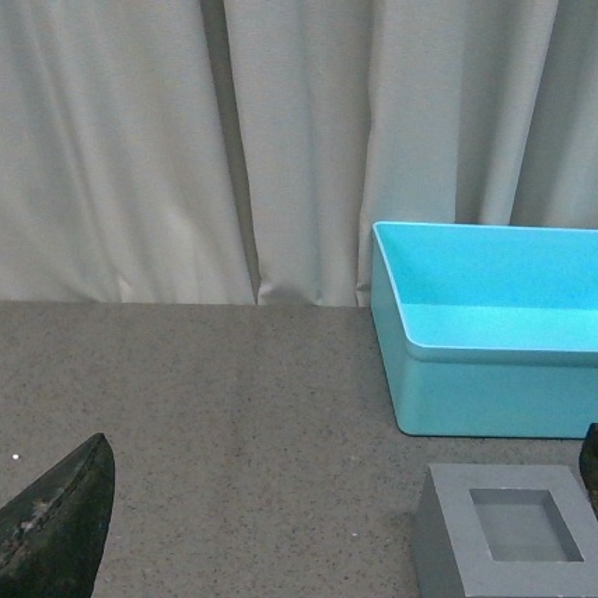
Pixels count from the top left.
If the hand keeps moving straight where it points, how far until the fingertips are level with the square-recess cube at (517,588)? Approx. 101 millimeters.
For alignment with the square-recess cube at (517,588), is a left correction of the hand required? Nope
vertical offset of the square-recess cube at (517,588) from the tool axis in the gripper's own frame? Down 179 millimeters.
